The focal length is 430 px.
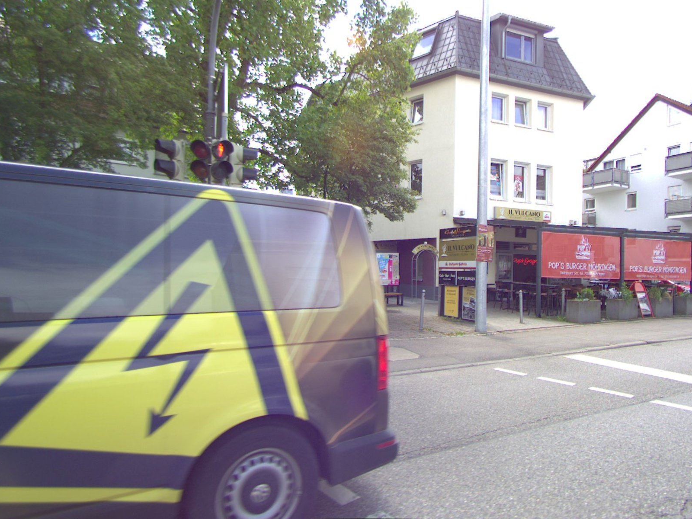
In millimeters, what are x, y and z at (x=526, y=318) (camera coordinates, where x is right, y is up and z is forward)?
(5019, -1588, 11556)

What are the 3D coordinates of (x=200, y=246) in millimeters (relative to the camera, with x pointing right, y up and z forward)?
(-721, 64, 2172)

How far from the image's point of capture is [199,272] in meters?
2.14

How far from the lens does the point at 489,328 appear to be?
390 inches

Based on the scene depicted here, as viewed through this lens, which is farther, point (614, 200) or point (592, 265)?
point (614, 200)

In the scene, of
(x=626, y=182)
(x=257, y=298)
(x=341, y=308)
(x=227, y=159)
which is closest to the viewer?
(x=257, y=298)

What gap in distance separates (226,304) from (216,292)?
0.08 metres

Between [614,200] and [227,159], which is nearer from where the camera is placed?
[227,159]

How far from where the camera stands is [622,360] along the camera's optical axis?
686 centimetres

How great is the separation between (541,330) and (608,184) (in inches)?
1050

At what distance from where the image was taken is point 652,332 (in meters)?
9.60

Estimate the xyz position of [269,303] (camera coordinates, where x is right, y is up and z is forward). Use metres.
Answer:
(-0.40, -0.22, 2.27)

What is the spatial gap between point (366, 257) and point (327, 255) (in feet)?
0.89

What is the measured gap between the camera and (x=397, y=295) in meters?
2.65

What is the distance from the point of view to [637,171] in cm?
2958

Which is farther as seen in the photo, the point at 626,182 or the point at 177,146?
the point at 626,182

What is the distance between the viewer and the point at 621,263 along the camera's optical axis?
546 inches

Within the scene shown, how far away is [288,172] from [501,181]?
1025 cm

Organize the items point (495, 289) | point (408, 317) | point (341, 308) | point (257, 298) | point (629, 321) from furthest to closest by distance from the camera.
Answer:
1. point (495, 289)
2. point (629, 321)
3. point (408, 317)
4. point (341, 308)
5. point (257, 298)

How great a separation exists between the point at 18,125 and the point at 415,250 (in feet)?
23.0

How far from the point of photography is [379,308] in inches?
101

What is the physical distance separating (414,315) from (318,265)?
28.1 inches

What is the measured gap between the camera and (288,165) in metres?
13.1
